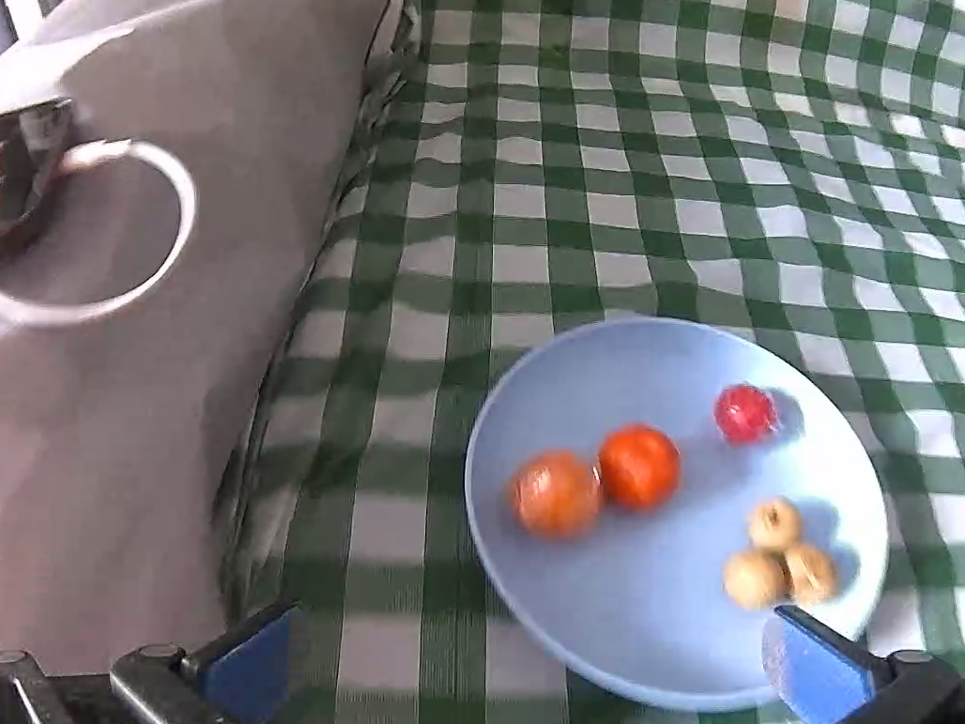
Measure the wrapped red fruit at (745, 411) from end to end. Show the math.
Physical size ~ 2.9 cm
Opposite edges: (743, 385), (749, 443)
Size in the image = sqrt((749 - 743)**2 + (443 - 385)**2) = 58 px
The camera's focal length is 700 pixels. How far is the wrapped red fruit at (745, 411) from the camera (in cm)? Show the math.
Depth = focal length * physical size / size in the image = 700 * 2.9 / 58 = 35.0 cm
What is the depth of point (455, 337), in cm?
36.7
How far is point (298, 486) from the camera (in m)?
0.304
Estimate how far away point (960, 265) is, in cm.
45.4
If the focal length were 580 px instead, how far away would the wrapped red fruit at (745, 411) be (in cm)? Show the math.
Depth = focal length * physical size / size in the image = 580 * 2.9 / 58 = 29.0 cm
